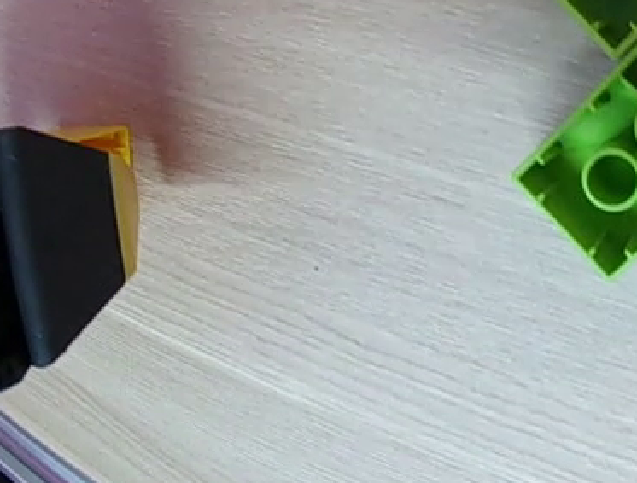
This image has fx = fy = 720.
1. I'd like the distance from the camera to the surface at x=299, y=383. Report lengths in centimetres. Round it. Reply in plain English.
The image puts the surface at x=299, y=383 at a depth of 23cm.
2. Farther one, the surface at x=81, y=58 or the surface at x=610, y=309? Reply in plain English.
Looking at the surface at x=81, y=58 and the surface at x=610, y=309, the one further back is the surface at x=81, y=58.
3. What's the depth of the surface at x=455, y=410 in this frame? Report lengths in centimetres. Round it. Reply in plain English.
The z-distance from the camera to the surface at x=455, y=410 is 20cm.
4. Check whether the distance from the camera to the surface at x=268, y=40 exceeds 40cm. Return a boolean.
False
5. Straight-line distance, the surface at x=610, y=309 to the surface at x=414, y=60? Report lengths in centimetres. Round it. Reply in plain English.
The Euclidean distance from the surface at x=610, y=309 to the surface at x=414, y=60 measures 8cm.
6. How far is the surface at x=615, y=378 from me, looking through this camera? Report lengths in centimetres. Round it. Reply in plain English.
The estimated depth of the surface at x=615, y=378 from the camera is 17cm.
